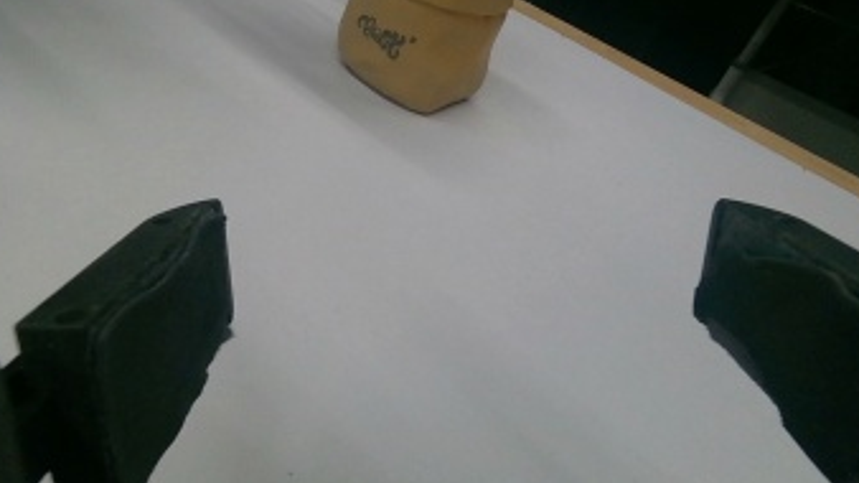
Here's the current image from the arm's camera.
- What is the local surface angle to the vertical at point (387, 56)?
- 0 deg
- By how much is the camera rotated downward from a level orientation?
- 42 deg
